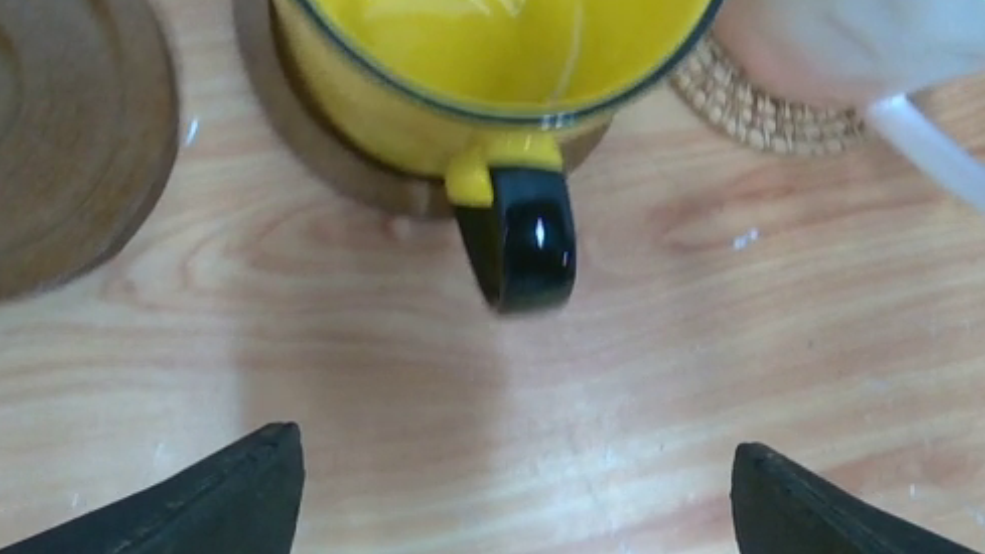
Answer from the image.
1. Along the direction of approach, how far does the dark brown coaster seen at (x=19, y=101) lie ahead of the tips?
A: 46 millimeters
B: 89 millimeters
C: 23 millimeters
B
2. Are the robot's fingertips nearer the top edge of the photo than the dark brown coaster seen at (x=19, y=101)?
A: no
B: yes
A
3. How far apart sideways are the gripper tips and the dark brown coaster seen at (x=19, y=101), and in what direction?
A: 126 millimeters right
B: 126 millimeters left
B
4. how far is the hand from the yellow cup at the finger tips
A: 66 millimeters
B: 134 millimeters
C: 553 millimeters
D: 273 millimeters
B
